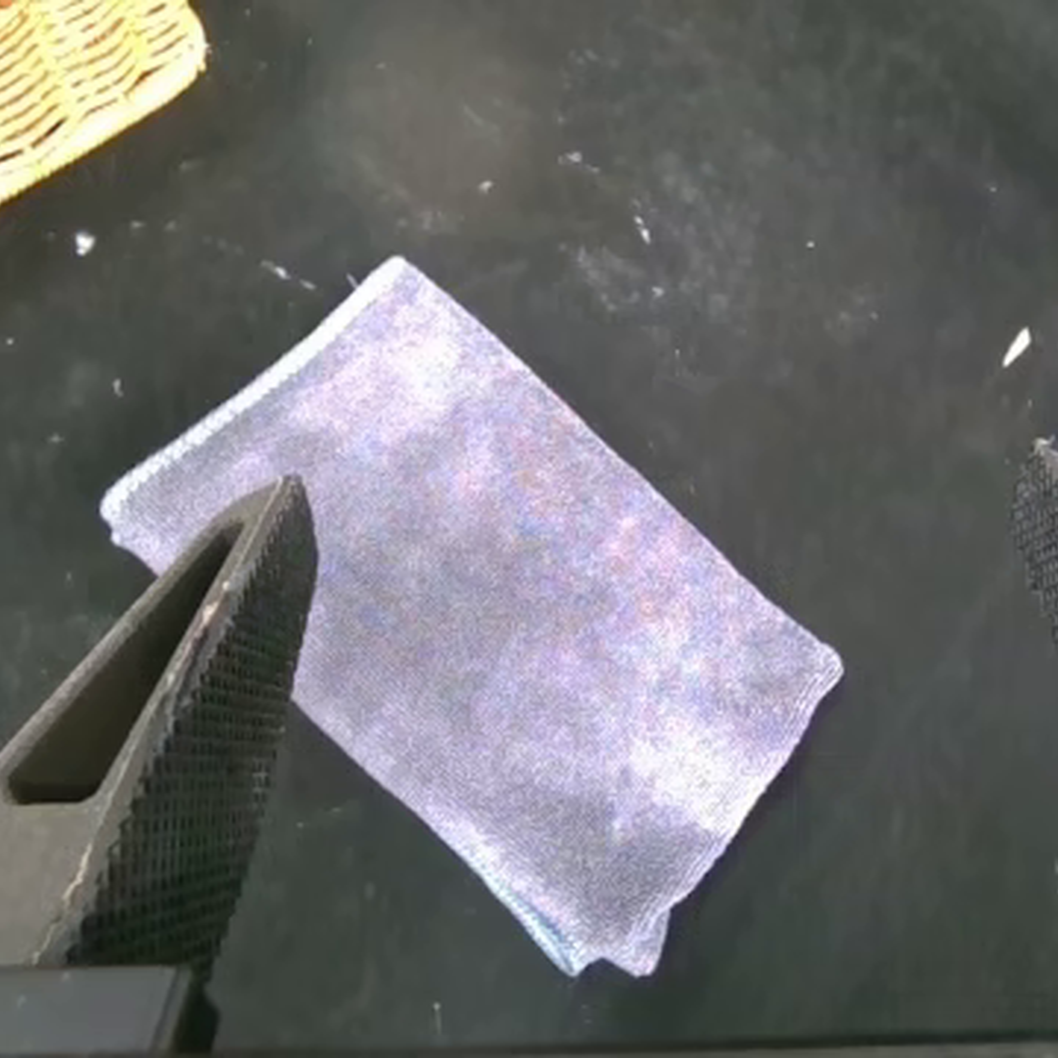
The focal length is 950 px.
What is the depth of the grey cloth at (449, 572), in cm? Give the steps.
True span ≈ 17.8 cm
Edge pixels: (254, 384), (726, 838)
Span in pixels = √((726 − 254)² + (838 − 384)²) = 655 px
Depth = focal length × true span / span in pixels = 950 × 17.8 / 655 = 25.8 cm
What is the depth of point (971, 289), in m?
0.357
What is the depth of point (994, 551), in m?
0.315
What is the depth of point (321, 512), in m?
0.255
